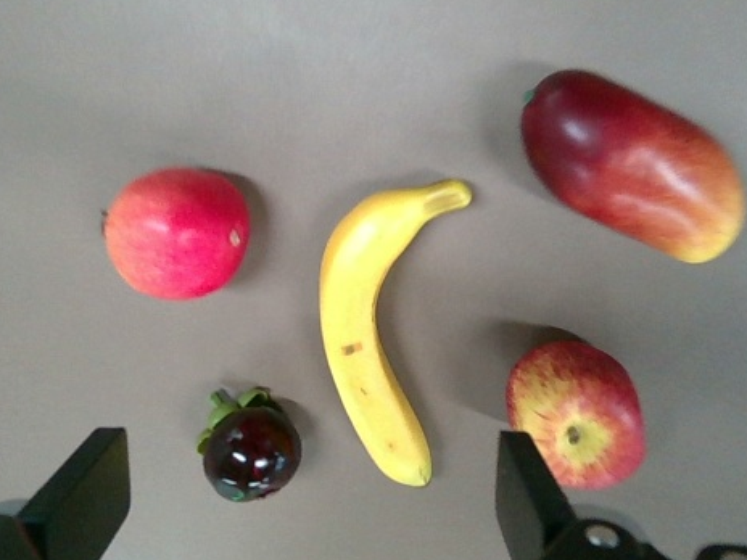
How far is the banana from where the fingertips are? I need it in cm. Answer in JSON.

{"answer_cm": 18.2}

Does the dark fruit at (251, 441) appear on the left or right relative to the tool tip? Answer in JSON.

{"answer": "left"}

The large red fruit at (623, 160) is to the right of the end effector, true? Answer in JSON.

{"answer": true}

